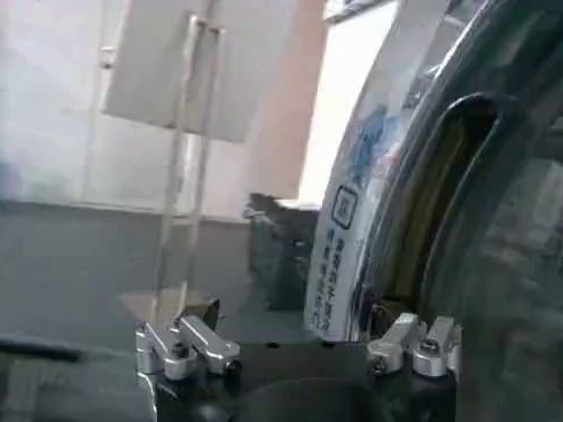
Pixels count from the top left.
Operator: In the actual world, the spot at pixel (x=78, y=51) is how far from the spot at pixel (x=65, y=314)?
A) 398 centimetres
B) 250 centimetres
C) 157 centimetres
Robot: B
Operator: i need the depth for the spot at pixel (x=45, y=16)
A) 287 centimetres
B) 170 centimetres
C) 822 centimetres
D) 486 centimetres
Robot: A
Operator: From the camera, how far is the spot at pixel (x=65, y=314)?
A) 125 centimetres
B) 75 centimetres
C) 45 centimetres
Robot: A
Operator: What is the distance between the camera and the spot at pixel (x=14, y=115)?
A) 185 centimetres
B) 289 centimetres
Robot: B
